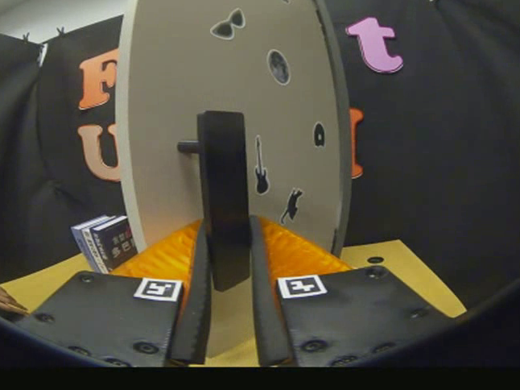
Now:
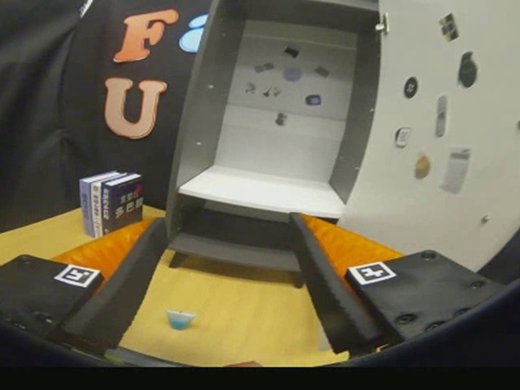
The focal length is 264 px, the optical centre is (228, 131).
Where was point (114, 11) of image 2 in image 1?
[68, 57]
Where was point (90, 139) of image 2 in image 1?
[81, 186]
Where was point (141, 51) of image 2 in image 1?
[101, 96]
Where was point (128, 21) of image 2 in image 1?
[83, 66]
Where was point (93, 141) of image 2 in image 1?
[84, 188]
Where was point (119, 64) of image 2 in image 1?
[85, 111]
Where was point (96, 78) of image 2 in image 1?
[69, 128]
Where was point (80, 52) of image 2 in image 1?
[48, 103]
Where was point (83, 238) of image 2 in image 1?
hidden
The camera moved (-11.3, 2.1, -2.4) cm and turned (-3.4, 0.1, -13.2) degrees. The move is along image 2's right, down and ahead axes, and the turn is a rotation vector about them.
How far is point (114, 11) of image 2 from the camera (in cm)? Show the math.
In image 1: (68, 57)
Lens distortion: too large to triangulate
Estimated depth ≈ 114.9 cm
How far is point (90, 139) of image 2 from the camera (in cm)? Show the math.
In image 1: (81, 186)
Lens distortion: too large to triangulate
Estimated depth ≈ 112.8 cm
